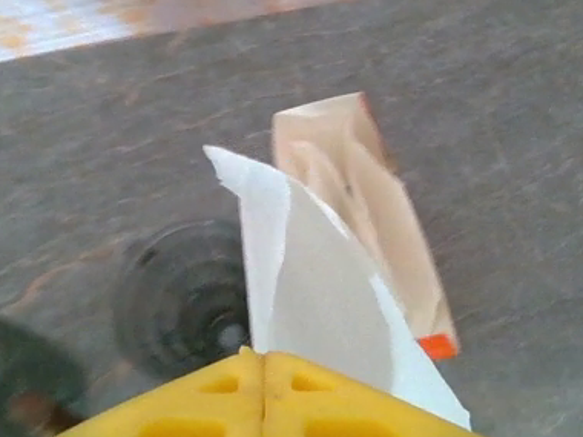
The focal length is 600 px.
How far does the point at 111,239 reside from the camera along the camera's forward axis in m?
0.496

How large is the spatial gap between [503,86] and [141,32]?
36.7 centimetres

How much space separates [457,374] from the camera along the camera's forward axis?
39.1 centimetres

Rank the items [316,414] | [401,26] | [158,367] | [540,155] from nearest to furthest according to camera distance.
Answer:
1. [316,414]
2. [158,367]
3. [540,155]
4. [401,26]

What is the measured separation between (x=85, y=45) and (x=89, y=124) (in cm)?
11.7

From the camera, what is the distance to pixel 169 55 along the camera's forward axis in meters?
0.588

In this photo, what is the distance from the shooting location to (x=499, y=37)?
20.15 inches

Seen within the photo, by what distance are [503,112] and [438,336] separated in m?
0.192

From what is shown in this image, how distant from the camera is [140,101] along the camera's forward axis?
0.567 meters

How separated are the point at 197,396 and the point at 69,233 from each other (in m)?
0.467

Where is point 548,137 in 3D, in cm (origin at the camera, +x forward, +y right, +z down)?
(45.7, 19.4, -6.2)

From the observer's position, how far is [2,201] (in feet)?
1.782

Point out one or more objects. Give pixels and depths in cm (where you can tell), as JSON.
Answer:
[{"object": "orange filter package", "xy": [361, 209], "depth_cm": 34.3}, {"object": "white paper coffee filter", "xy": [322, 285]}]

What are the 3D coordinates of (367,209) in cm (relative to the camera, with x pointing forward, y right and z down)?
(34.3, 4.3, -0.6)

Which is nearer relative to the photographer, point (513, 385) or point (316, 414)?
point (316, 414)

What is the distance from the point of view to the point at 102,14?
591 millimetres

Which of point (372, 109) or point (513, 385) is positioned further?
point (372, 109)

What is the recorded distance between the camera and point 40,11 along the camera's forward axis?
58.8 centimetres
